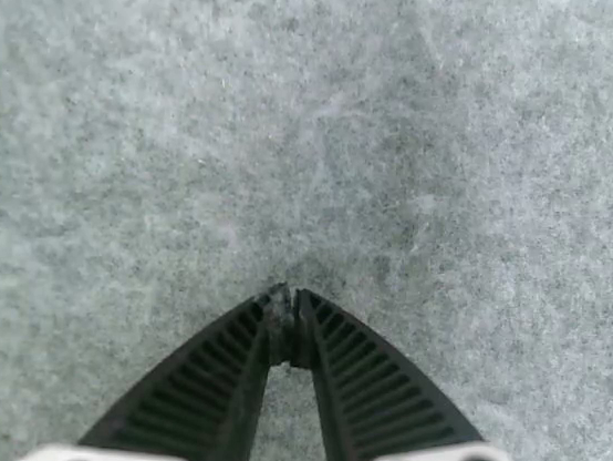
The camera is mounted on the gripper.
Question: What distance separates pixel column 54, row 376 from the camera? Reply in plain English.
Answer: Roughly 0.130 metres from the viewpoint.

Question: What distance separates pixel column 255, row 62 from the camera? Reply in plain English.
Answer: Roughly 0.152 metres from the viewpoint.

Question: What distance separates pixel column 12, row 61 from the camera? Reply in plain English.
Answer: Roughly 0.134 metres from the viewpoint.

Question: What distance separates pixel column 194, row 55 from the camera? Reply in plain English.
Answer: Roughly 0.147 metres from the viewpoint.

